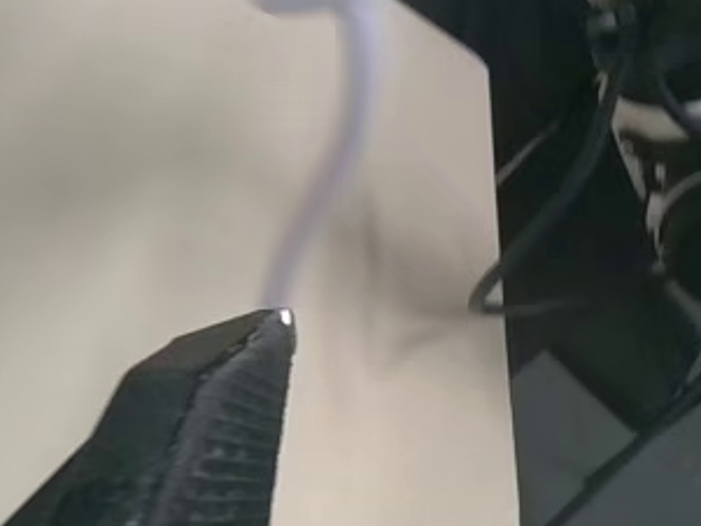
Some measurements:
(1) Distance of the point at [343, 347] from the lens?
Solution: The depth is 31.1 cm.
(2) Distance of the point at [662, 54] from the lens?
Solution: The depth is 27.2 cm.
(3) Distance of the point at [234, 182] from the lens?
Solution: The depth is 34.1 cm.
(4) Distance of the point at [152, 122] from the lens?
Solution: The depth is 34.0 cm.
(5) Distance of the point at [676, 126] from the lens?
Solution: The depth is 28.6 cm.
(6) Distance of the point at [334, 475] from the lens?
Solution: The depth is 26.9 cm.
